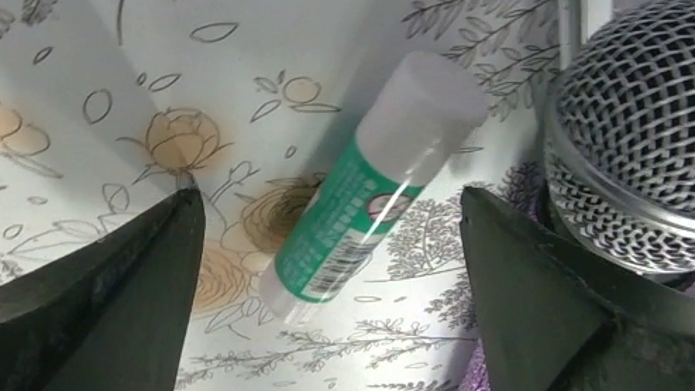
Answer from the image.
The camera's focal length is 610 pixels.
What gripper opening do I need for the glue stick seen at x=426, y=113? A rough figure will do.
~2 centimetres
